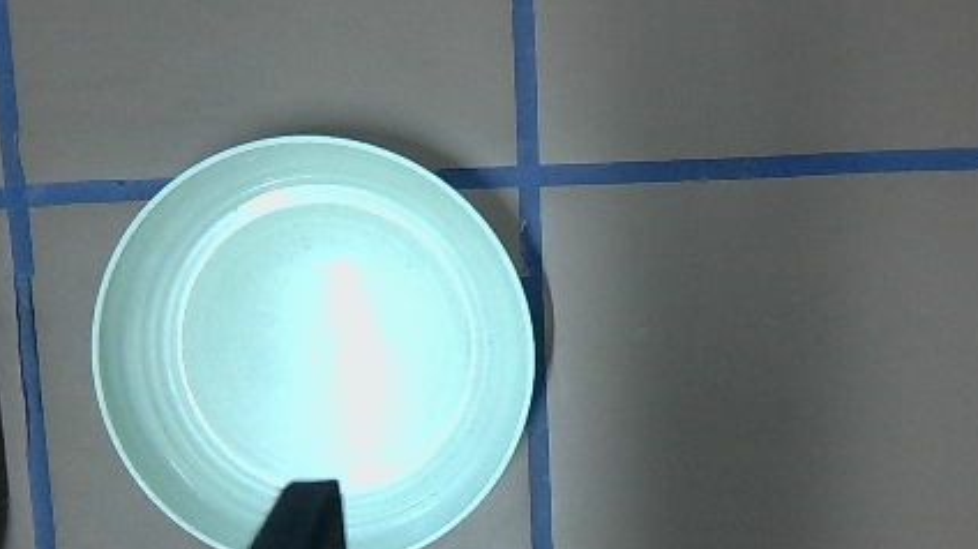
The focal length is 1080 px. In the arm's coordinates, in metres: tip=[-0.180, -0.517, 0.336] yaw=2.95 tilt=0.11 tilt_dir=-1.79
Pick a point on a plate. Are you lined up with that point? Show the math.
Plate: pixel (312, 351)
Spot straight below the gripper: (629, 265)
Gap right in the image ≈ -0.147 m
Gap up in the image ≈ -0.038 m
Image right, in the arm's axes = (cos(yaw), sin(yaw)) = (cos(2.95), sin(2.95)) = (-0.982, 0.190)
Image up, in the arm's axes = (-sin(yaw), cos(yaw)) = (-0.190, -0.982)
Move = gap right * image right + gap up * image up = -0.147 * (-0.982, 0.190) + (-0.038) * (-0.190, -0.982) = (0.152, 0.009) m
Goal = tip + move = (-0.180, -0.517) + (0.152, 0.009) = (-0.028, -0.508) m
Length of the move = sqrt(0.152^2 + 0.009^2) = 0.152 m
Lined up (within 0.02 m)? 0.152 >= 0.02, so no
